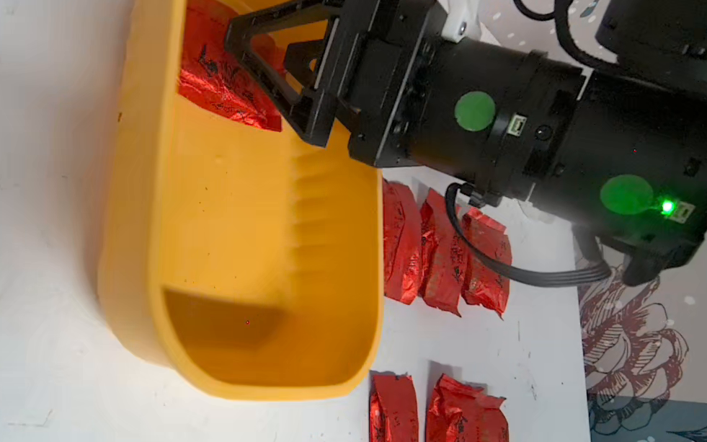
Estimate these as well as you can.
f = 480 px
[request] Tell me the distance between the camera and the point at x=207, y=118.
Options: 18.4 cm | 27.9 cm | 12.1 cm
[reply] 27.9 cm
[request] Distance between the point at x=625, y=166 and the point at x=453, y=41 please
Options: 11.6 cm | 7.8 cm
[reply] 7.8 cm
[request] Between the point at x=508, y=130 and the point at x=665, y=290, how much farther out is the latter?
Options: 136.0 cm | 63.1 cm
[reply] 63.1 cm
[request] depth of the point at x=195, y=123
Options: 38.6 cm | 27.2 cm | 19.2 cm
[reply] 27.2 cm
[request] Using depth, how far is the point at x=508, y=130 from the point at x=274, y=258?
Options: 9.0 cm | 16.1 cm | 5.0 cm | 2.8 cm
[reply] 16.1 cm
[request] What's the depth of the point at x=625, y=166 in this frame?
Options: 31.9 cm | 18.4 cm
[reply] 18.4 cm
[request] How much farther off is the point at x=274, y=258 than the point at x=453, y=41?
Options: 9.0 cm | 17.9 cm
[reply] 9.0 cm
